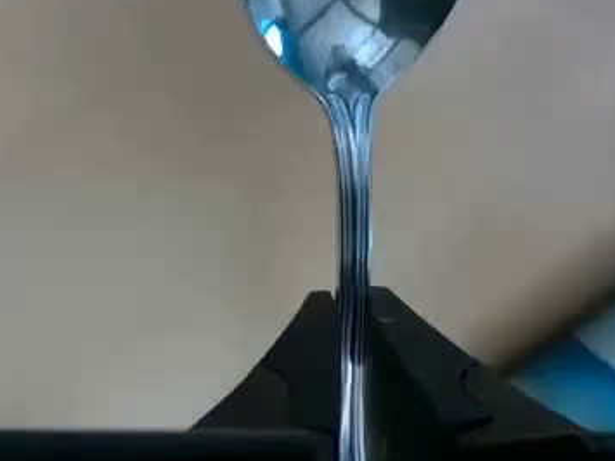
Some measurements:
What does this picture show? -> A shiny silver spoon is held by my black gripper in front of a blurry beige background.
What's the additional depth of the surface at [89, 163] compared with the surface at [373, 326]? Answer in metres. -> 0.047
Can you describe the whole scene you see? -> My black gripper is at the bottom of the view, with a shiny metal spoon extending up from it. The background is a blurred beige surface, with a dark shape and a patch of blue towards the lower right.
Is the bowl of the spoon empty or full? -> The spoon's bowl looks empty, with only reflections on it.
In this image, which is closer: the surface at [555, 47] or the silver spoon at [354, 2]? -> silver spoon at [354, 2]
